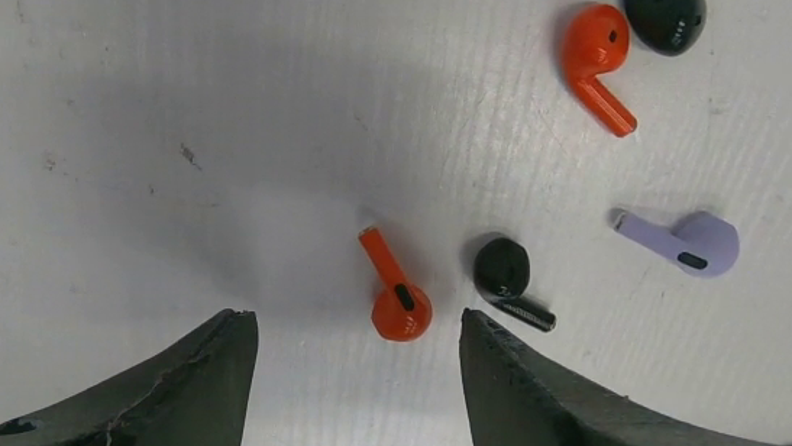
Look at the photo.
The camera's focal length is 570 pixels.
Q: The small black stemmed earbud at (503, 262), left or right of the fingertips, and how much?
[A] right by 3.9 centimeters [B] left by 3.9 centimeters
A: A
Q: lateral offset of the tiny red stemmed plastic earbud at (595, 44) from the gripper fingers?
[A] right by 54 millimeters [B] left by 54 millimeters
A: A
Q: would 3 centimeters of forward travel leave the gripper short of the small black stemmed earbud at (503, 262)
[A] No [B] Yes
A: A
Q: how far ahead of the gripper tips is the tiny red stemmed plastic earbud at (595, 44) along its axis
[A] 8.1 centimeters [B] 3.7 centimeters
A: B
